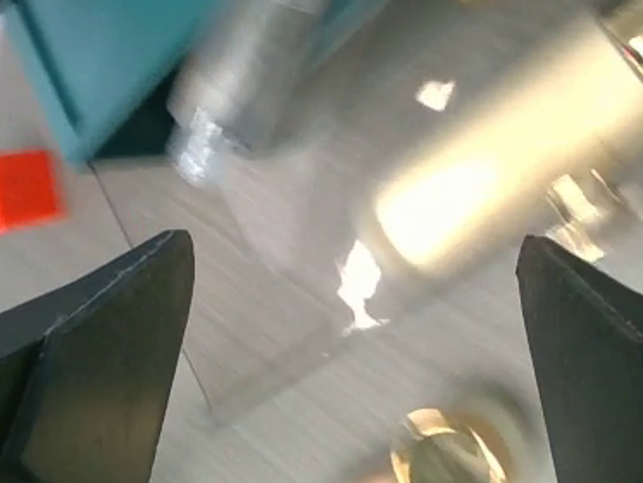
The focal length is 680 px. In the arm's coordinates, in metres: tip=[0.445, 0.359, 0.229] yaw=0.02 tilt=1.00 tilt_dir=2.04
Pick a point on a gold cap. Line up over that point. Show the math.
Gold cap: at (533, 144)
Where the gripper would land: (504, 219)
Offset right in the picture ≈ 0.011 m
Offset up in the picture ≈ 0.025 m
Picture right, in the arm's axes = (cos(yaw), sin(yaw)) = (cos(0.02), sin(0.02)) = (1.000, 0.020)
Picture up, in the arm's axes = (-sin(yaw), cos(yaw)) = (-0.020, 1.000)
Move = offset right · picture right + offset up · picture up = 0.011 · (1.000, 0.020) + 0.025 · (-0.020, 1.000) = (0.010, 0.025) m
Target = tip + move = (0.445, 0.359) + (0.010, 0.025) = (0.455, 0.384) m
Distance to move = √(0.010² + 0.025²) = 0.027 m
Lined up already (within 0.02 m)? 0.027 ≥ 0.02, so no
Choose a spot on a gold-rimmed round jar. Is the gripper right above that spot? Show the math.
Gold-rimmed round jar: at (447, 471)
Where the gripper would land: (504, 219)
Offset right in the picture ≈ -0.059 m
Offset up in the picture ≈ -0.130 m
Picture right, in the arm's axes = (cos(yaw), sin(yaw)) = (cos(0.02), sin(0.02)) = (1.000, 0.020)
Picture up, in the arm's axes = (-sin(yaw), cos(yaw)) = (-0.020, 1.000)
Move = offset right · picture right + offset up · picture up = -0.059 · (1.000, 0.020) + (-0.130) · (-0.020, 1.000) = (-0.056, -0.131) m
Target = tip + move = (0.445, 0.359) + (-0.056, -0.131) = (0.389, 0.228) m
Distance to move = √((-0.056)² + (-0.131)²) = 0.142 m
Lined up (within 0.02 m)? 0.142 ≥ 0.02, so no
